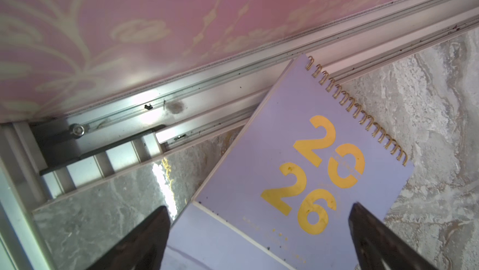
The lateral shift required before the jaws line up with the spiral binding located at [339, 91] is 2.7 inches to the right.
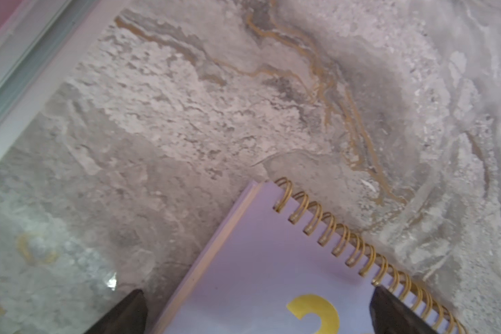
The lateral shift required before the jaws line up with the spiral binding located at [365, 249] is 2.1 inches to the right.
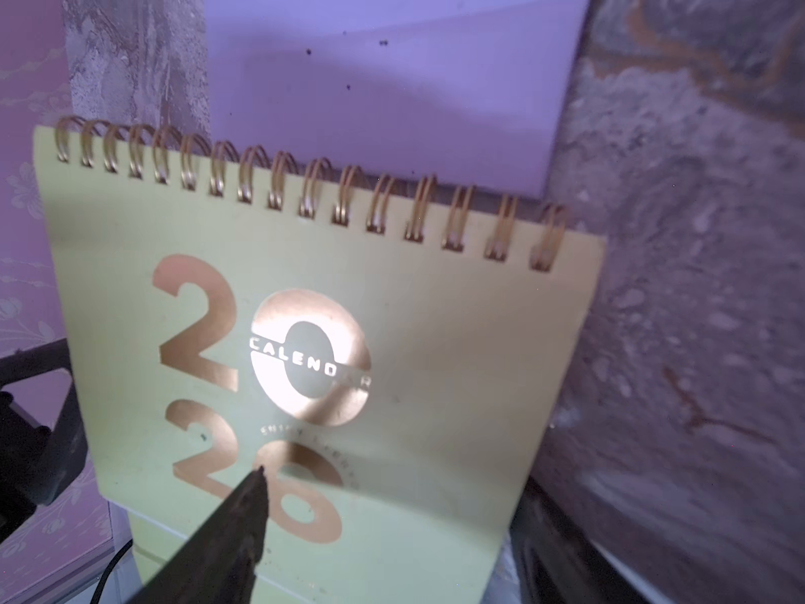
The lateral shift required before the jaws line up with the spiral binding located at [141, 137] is 2.6 inches to the left.
